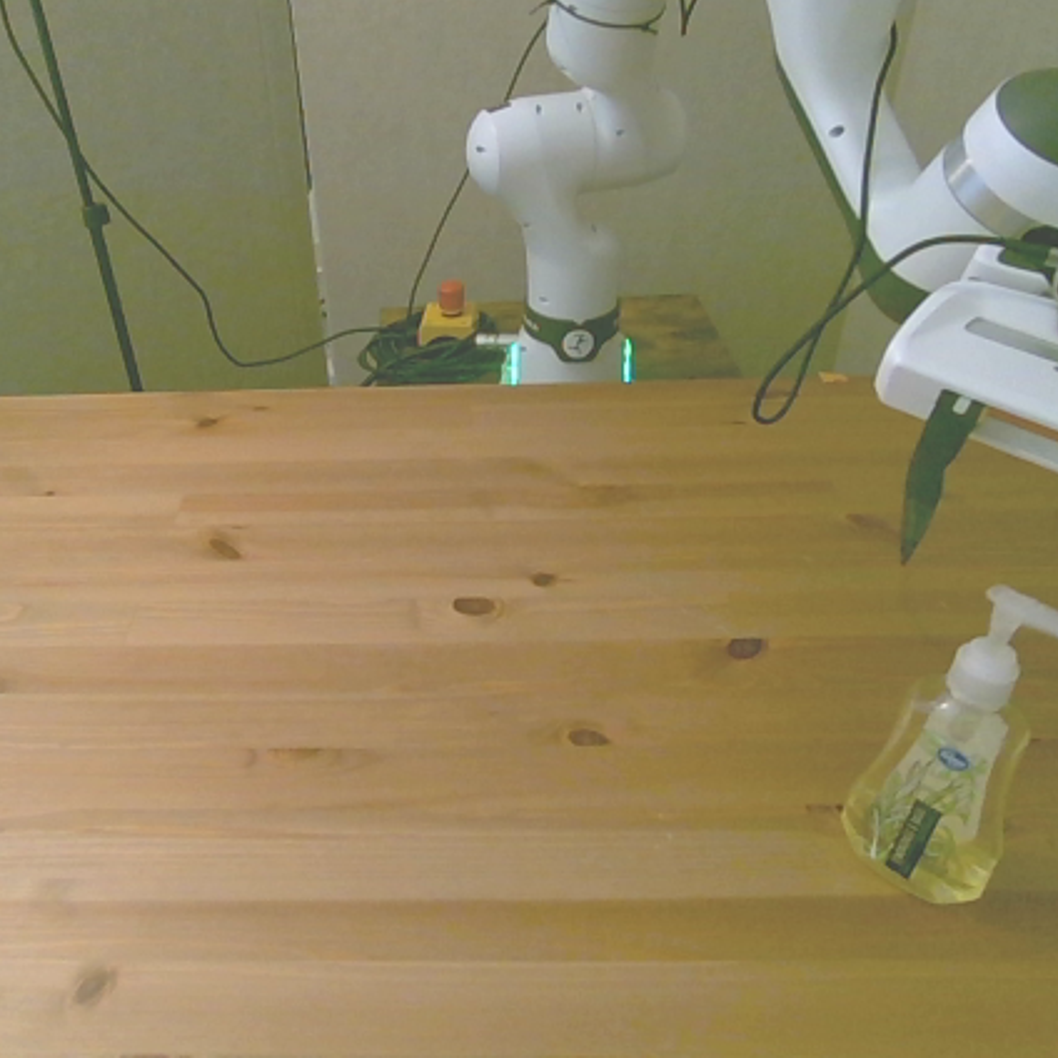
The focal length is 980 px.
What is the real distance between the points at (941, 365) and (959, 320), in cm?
3.7
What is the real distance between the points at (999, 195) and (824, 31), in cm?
18.7
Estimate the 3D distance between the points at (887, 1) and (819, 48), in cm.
4.9
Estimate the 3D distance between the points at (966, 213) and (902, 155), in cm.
12.3
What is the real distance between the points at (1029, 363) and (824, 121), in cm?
26.1
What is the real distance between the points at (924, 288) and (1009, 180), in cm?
8.8
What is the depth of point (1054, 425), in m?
0.48
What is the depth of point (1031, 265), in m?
0.52
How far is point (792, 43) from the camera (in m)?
0.68
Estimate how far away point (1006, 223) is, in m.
0.56
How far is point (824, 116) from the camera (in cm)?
68.0
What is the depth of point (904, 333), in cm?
52.1
